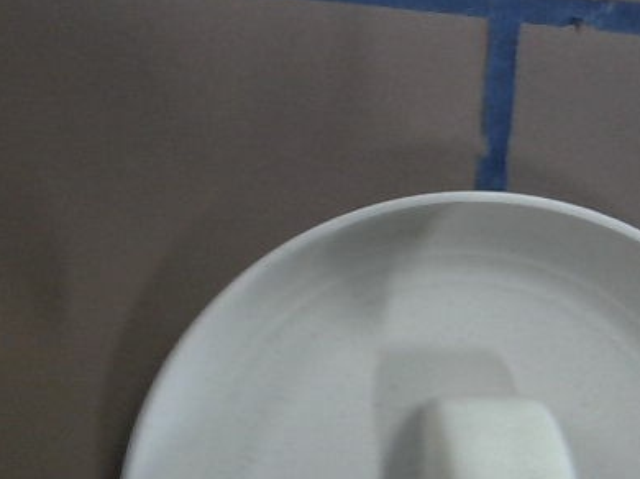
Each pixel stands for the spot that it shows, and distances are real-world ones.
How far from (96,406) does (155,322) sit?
3.1 cm

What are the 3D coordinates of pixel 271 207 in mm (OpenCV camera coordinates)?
(-15, -10, 232)

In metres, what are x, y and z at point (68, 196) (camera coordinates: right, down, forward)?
(-0.076, -0.013, 0.229)

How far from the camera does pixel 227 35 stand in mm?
228

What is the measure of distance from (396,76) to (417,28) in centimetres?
1.6

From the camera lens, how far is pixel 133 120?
22.8 cm

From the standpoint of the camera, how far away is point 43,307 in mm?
230

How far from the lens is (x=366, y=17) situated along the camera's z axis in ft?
0.75

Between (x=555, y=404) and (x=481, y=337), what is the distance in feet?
0.10

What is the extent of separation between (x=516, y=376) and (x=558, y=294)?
0.03 metres

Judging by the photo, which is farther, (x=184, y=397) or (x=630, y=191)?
(x=630, y=191)

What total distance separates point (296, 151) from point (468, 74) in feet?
0.19

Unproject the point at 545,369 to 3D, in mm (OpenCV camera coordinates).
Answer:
(68, 39, 235)

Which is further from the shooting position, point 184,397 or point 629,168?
point 629,168

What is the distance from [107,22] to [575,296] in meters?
0.16

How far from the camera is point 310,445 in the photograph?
0.23 m

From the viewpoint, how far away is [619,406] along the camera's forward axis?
236 mm

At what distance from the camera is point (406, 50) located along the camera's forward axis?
0.23 meters

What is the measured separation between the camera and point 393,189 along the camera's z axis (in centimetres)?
23.3

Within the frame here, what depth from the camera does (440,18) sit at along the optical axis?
231 mm
